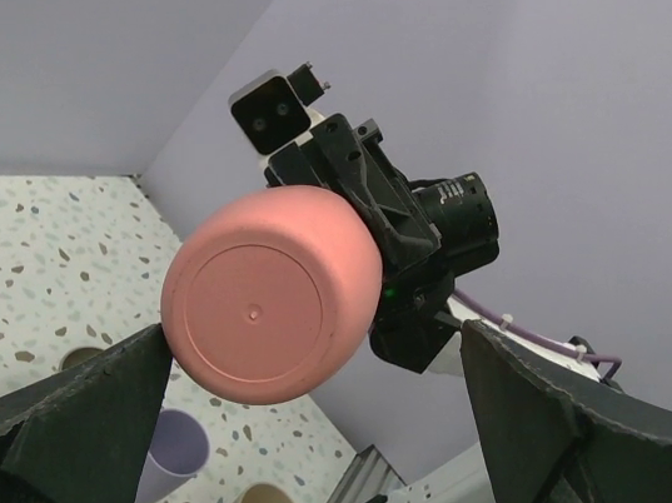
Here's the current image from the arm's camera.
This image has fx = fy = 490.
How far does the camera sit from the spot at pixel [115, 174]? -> 98.0 centimeters.
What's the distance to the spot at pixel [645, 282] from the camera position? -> 71.6 centimeters.
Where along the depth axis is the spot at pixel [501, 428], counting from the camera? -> 11.3 centimeters.
